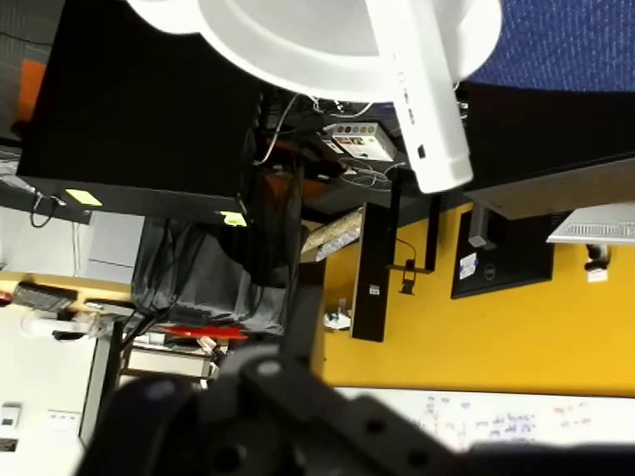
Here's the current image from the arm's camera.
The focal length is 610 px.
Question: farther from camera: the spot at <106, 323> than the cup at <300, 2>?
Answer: yes

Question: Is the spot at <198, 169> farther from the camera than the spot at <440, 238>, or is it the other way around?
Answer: the spot at <440, 238>

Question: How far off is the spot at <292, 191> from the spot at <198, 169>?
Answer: 2.6 feet

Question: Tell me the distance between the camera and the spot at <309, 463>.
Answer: 0.3 feet

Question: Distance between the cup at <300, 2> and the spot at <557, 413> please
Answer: 6.3 feet

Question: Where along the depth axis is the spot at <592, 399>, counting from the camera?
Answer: 5.8 feet

